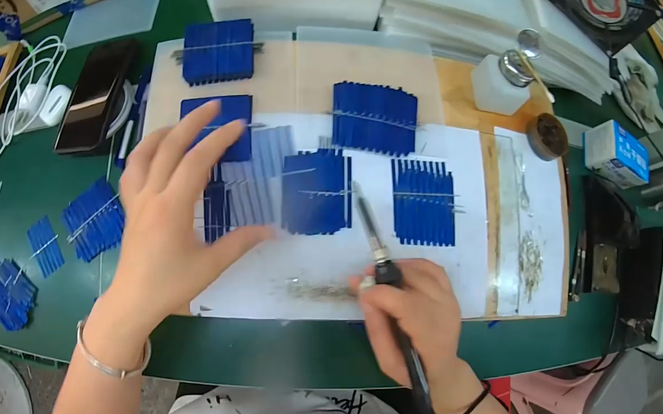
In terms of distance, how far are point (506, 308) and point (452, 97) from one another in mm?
239

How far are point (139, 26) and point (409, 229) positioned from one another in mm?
422

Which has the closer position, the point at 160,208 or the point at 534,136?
the point at 160,208

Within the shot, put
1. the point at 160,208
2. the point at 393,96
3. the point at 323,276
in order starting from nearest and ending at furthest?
the point at 160,208 → the point at 323,276 → the point at 393,96

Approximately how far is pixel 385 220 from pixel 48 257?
1.260 feet

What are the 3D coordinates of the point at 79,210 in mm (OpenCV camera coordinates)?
(-285, -4, 323)

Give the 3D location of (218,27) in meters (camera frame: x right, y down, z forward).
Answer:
(-0.112, -0.197, 0.325)

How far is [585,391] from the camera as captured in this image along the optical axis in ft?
2.443

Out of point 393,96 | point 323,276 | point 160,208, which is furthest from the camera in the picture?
point 393,96

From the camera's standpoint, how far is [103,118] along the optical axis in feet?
1.031

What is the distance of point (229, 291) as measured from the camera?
0.305m

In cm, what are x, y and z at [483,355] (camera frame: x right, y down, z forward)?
(16.8, 15.0, 32.3)

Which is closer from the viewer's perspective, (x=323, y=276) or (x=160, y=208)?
(x=160, y=208)

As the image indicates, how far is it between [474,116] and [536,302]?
22.0cm

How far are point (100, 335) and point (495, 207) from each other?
1.267 ft

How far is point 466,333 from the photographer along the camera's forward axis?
1.069 ft

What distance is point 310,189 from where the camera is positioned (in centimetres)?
32.4

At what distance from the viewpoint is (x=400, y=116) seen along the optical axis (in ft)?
1.124

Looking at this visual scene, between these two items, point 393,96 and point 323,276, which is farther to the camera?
point 393,96

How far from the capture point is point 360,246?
1.047 ft

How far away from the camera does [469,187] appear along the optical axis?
0.348 metres

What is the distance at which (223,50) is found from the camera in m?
0.321

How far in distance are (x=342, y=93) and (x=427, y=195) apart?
131 millimetres
